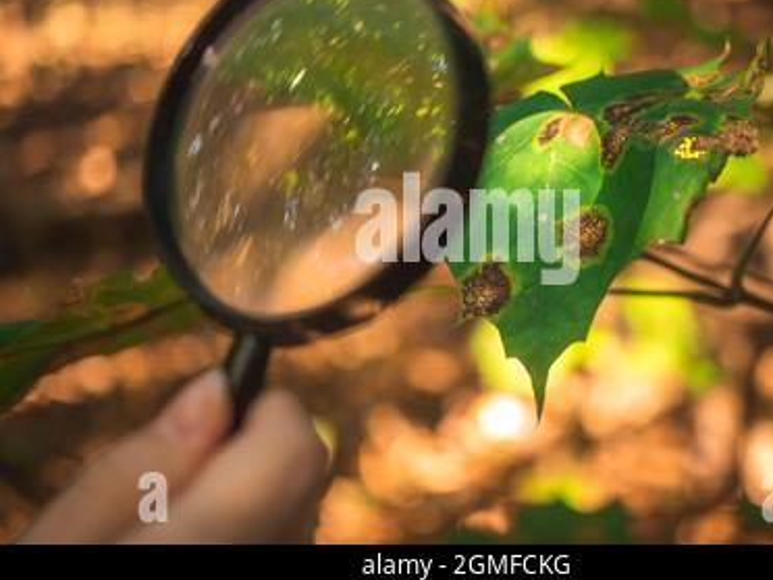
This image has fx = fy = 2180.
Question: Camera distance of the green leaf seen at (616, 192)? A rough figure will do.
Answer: Its depth is about 49 cm.

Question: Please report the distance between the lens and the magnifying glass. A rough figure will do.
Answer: It's roughly 53 cm from the lens.

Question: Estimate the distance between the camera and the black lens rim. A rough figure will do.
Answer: Estimated at 53 cm.

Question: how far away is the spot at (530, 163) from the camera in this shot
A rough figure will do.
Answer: The spot at (530, 163) sits about 50 cm away.

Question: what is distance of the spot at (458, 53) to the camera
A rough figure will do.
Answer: Looks like 51 cm.

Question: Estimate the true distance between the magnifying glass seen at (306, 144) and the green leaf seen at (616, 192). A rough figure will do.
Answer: Looks like 8 cm.

